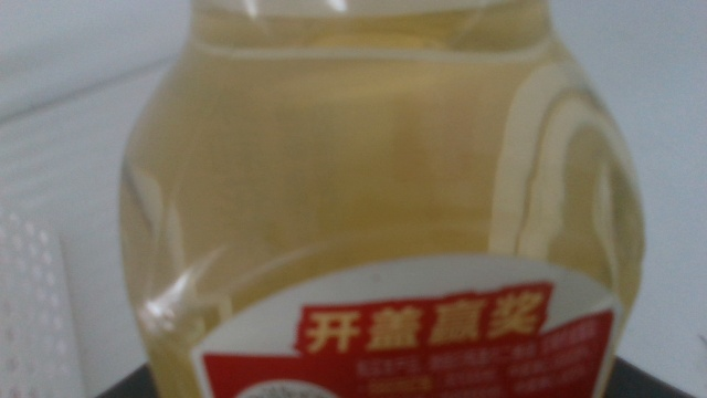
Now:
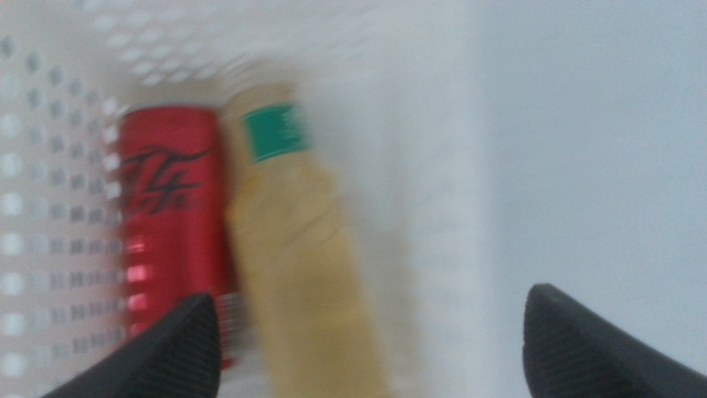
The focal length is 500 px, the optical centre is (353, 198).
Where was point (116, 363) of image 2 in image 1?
on the gripper
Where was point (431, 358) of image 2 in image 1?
out of view
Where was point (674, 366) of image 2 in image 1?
on the gripper
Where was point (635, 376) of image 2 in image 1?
on the gripper
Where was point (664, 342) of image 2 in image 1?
out of view
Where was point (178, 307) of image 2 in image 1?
on the gripper
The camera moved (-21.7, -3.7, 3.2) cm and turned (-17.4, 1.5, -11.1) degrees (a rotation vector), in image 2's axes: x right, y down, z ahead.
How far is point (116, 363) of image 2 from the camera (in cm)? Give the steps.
In image 1: it moves with the camera, so can't triangulate
Depth by eye: about 8.6 cm
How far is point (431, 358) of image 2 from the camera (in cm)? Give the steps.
In image 1: out of view, so can't triangulate
Depth by eye: about 30.7 cm
